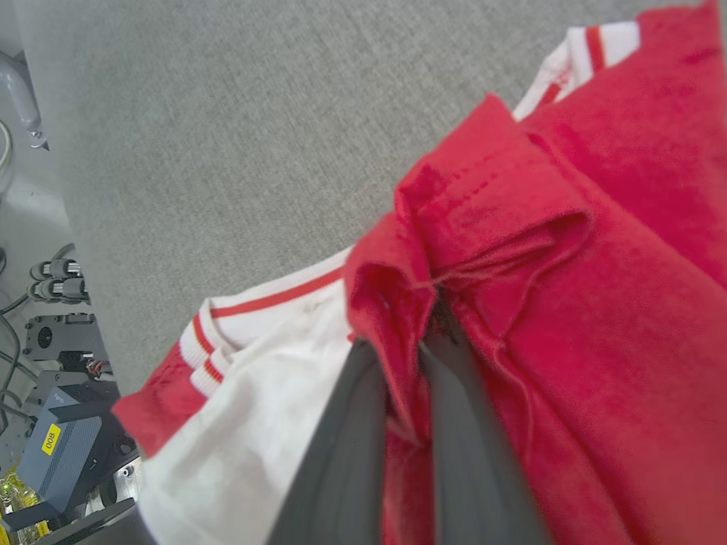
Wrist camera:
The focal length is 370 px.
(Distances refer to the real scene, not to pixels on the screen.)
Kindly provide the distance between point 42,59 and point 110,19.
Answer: 5.1 centimeters
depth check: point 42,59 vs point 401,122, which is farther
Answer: Point 42,59
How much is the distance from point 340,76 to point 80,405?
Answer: 46.4 centimeters
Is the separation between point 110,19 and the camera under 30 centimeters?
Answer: Yes
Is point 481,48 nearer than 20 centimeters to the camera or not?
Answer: Yes
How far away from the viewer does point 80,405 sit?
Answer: 41.7 centimeters
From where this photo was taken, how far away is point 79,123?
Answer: 17.8 centimeters
